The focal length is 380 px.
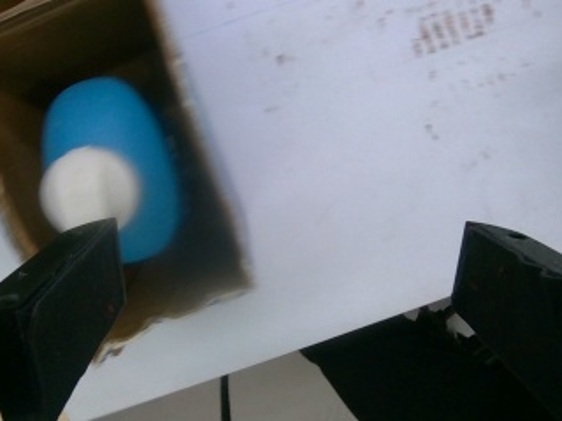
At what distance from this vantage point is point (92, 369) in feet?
1.159

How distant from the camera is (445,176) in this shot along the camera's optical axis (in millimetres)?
373

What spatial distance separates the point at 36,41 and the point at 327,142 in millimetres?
239

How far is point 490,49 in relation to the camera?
0.358 metres

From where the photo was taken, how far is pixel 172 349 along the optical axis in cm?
36.5

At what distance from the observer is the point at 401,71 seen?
0.346m

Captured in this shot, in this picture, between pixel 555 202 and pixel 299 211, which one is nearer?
pixel 299 211

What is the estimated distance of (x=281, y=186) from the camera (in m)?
0.351

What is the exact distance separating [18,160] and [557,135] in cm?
45.4

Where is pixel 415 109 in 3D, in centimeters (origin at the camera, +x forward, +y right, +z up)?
(35.5, 12.0, 9.1)

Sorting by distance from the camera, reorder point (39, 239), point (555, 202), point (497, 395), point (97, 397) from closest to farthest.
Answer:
point (39, 239) < point (97, 397) < point (555, 202) < point (497, 395)

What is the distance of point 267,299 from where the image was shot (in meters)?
0.371

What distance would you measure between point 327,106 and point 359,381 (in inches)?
13.82

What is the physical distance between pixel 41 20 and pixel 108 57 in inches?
3.32

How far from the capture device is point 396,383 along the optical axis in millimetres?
477

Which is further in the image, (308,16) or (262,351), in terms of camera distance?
(262,351)

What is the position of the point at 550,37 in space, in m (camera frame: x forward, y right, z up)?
(0.366, 0.244, 0.157)
